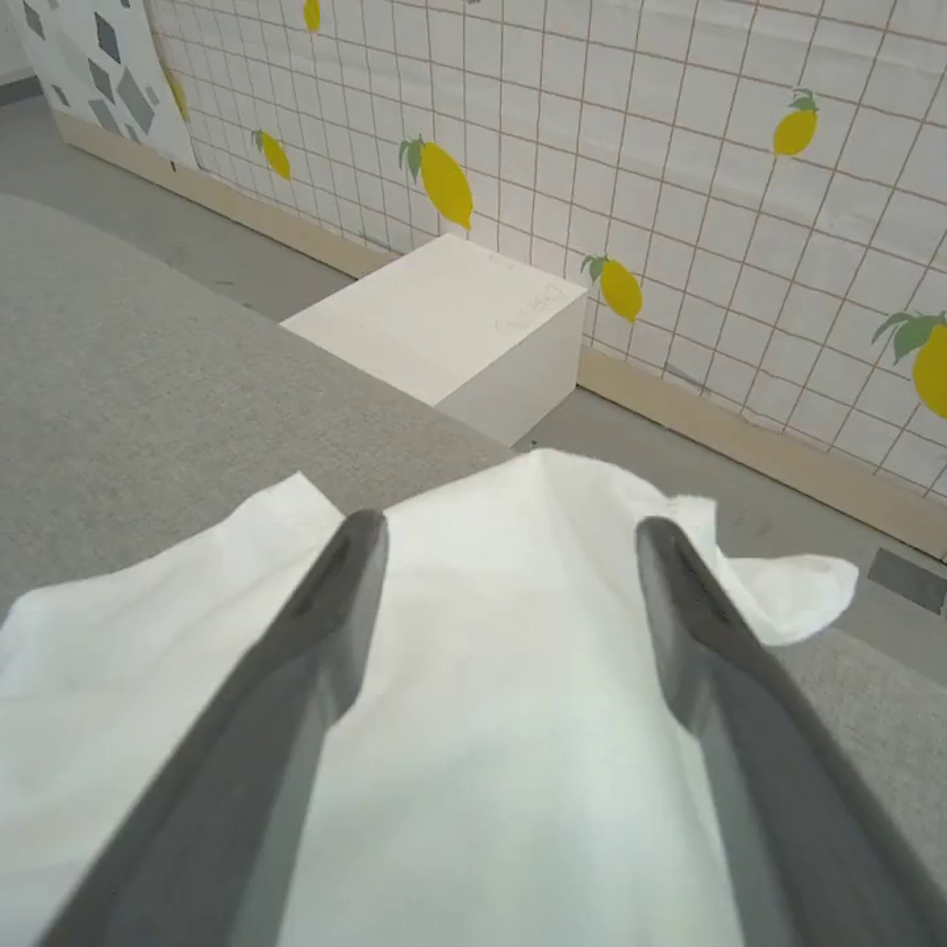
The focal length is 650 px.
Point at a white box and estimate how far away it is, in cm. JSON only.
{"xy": [455, 324], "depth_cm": 71.1}
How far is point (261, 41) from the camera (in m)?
0.857
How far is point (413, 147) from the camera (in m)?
0.803
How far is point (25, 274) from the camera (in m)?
0.349
